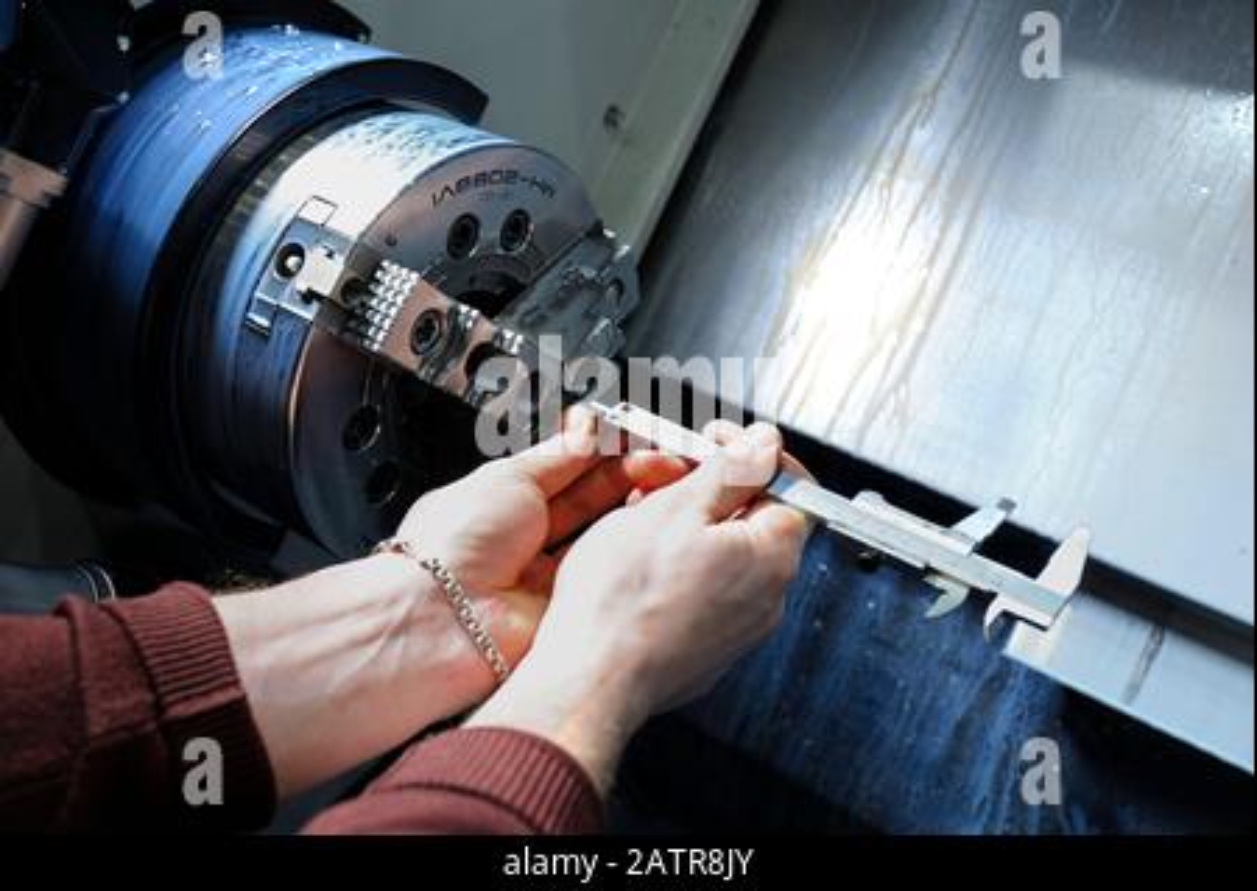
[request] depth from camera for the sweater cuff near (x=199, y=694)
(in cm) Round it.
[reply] approx. 63 cm
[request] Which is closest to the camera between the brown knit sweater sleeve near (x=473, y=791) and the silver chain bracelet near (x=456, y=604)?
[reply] the brown knit sweater sleeve
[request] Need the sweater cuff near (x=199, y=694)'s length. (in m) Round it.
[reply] approx. 0.09 m
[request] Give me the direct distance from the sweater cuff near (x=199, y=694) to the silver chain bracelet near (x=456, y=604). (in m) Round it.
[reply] approx. 0.14 m
